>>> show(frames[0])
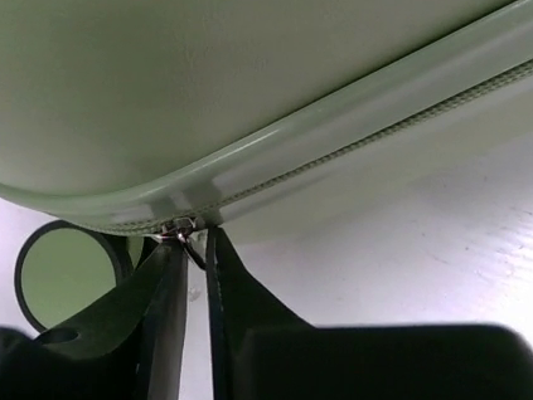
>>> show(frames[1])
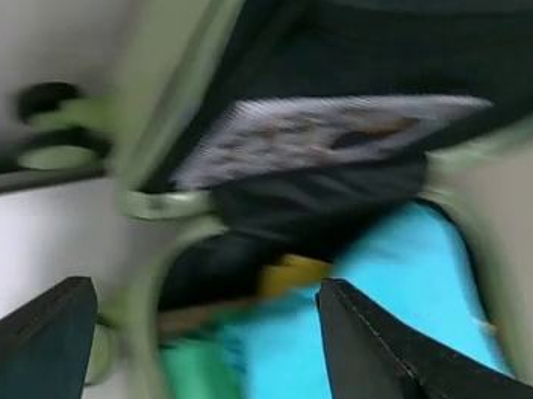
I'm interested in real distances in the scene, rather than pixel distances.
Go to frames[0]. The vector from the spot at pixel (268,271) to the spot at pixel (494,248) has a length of 9.6 cm.
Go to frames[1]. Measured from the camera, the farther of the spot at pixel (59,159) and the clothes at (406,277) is the clothes at (406,277).
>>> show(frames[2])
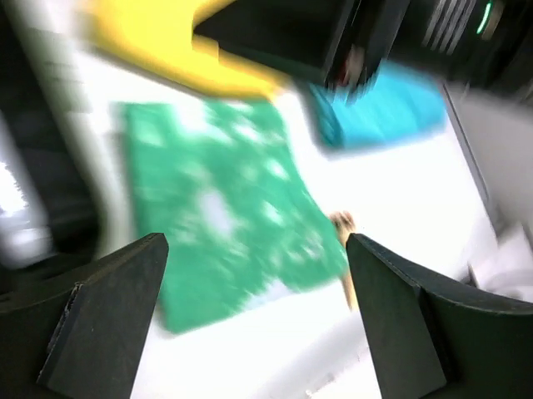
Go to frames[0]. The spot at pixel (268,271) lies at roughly 23.8 cm from the camera.
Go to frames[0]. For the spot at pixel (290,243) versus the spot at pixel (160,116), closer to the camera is the spot at pixel (160,116).
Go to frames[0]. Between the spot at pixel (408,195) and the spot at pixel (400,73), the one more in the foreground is the spot at pixel (400,73).
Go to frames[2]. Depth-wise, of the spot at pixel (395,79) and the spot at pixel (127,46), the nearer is the spot at pixel (127,46).
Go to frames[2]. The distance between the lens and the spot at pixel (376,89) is 53.8 cm.
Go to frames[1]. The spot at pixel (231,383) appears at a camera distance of 45.0 cm.
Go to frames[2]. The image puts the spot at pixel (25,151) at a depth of 32.4 cm.
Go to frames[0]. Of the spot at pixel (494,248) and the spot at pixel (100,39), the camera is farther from the spot at pixel (494,248).
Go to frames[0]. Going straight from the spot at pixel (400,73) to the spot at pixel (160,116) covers 5.4 cm.
